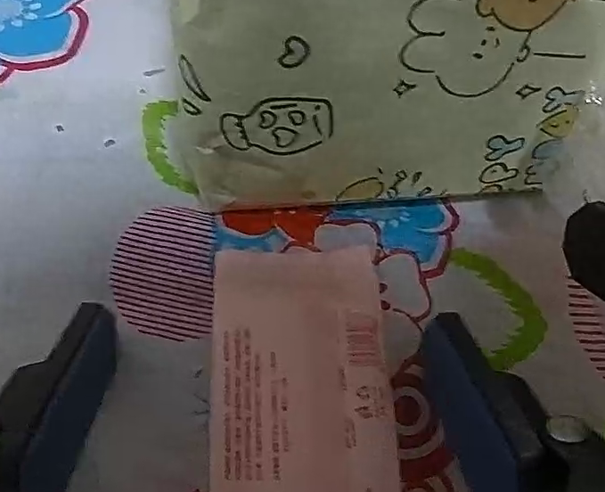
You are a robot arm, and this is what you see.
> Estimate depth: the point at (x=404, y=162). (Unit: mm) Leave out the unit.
131
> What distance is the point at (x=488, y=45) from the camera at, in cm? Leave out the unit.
10.1
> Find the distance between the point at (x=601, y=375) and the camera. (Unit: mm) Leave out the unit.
132
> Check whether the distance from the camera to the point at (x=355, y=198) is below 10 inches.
yes
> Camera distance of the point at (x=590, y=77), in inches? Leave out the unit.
4.4
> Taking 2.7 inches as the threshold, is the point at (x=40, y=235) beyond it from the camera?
yes
